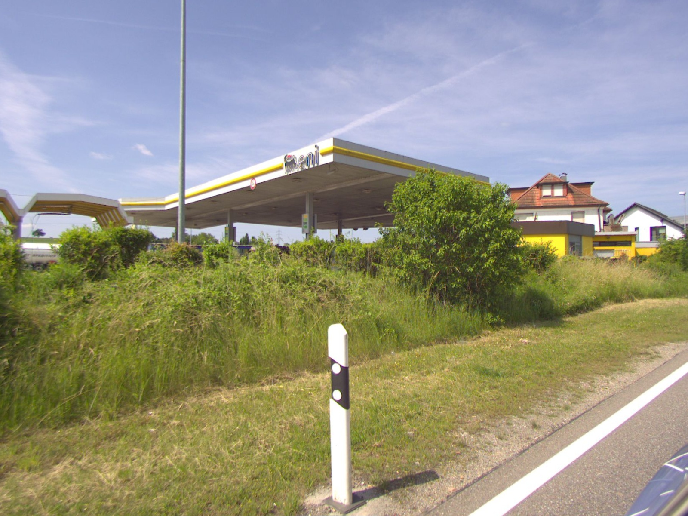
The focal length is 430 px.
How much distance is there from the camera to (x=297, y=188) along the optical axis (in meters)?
24.5

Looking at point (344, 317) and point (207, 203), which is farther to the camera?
point (207, 203)

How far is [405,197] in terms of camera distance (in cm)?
980

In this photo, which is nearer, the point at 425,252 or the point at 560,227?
the point at 425,252

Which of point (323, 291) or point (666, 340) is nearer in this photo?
point (323, 291)

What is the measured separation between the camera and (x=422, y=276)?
29.5 ft

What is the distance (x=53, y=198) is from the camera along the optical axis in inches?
824

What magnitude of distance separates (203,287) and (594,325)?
8.79 metres

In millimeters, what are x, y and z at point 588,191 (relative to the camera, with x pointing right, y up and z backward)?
(23567, 6187, -41733)

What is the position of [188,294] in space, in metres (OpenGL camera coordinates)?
(-2.12, -0.48, -5.79)

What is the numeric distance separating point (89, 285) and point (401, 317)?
4916mm

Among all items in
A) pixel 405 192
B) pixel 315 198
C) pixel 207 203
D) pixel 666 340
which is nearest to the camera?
pixel 666 340

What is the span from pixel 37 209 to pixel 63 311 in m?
25.3

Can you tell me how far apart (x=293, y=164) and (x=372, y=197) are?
31.6ft

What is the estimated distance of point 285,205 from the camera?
3156 centimetres

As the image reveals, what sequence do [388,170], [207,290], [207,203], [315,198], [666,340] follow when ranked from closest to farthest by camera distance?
1. [207,290]
2. [666,340]
3. [388,170]
4. [315,198]
5. [207,203]

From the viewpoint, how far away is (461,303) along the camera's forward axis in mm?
9345

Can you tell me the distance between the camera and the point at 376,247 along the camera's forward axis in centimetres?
1086

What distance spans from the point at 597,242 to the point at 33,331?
149ft

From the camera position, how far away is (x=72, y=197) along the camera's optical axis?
845 inches

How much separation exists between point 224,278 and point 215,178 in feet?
68.0

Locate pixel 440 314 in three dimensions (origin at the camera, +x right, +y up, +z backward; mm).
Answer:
(1970, -1102, -8745)

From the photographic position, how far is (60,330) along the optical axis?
4876 millimetres
